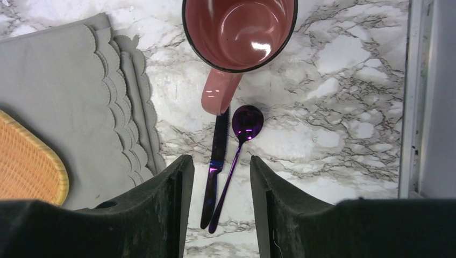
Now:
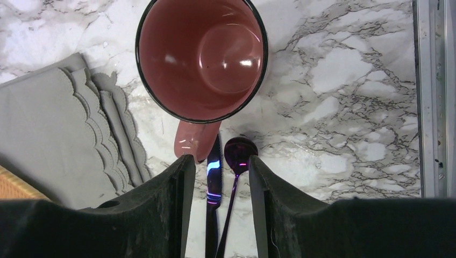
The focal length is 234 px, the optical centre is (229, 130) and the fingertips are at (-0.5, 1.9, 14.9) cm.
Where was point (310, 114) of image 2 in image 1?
[313, 91]
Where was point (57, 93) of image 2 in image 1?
[78, 49]
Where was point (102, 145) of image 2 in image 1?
[116, 104]
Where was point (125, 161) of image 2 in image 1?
[136, 121]
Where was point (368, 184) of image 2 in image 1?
[355, 159]
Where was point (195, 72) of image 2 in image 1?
[216, 41]
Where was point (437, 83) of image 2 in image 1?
[420, 78]
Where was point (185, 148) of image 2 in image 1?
[210, 96]
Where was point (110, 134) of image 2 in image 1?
[125, 94]
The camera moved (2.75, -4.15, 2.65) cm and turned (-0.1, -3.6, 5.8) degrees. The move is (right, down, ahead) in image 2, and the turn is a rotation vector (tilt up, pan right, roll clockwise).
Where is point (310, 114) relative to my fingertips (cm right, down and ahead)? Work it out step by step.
Match in image 1: (313, 91)
Lens distortion: small
Corrected for the turn = (313, 91) rotated by (0.1, 3.6, -5.8) degrees = (325, 80)
Disparity in y = 80 - 114 = -34 px
Pixels from centre = 80 - 130 = -50 px
Depth = (focal length * move down - pixels from centre * move ahead) / disparity = (234 * (-4.15) - (-50) * 2.65) / (-34) = (-971.1 - (-132.5)) / (-34) = -838.6 / (-34) = 24.7 cm
Right of the camera = (x - centre x) * depth / focal length = (310 - 229) * 24.7 / 234 = 8.6 cm
Down from the camera = (y - centre y) * depth / focal length = (114 - 130) * 24.7 / 234 = -1.7 cm
From the fingertips = (right, down, depth) - fingertips = (8.6, -1.7, 24.7) - (-0.5, 1.9, 14.9) = (9.1, -3.6, 9.8) cm
If I closed now, would that point be between the fingertips? no
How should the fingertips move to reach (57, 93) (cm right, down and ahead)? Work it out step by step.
Match in image 1: (78, 49)
Lens distortion: small
Corrected for the turn = (78, 49) rotated by (0.1, 3.6, -5.8) degrees = (91, 66)
Disparity in x = 91 - 57 = 34 px
Pixels from centre = 91 - 229 = -138 px
Depth = (focal length * move right - pixels from centre * move ahead) / disparity = (234 * 2.75 - (-138) * 2.65) / 34 = (643.5 - (-365.7)) / 34 = 1009.2 / 34 = 29.7 cm
Right of the camera ~ -22.1 cm
Down from the camera ~ -4.8 cm
From the fingertips = (right, down, depth) - fingertips = (-22.1, -4.8, 29.7) - (-0.5, 1.9, 14.9) = (-21.6, -6.7, 14.8) cm
If I closed now, would that point be between the fingertips? no
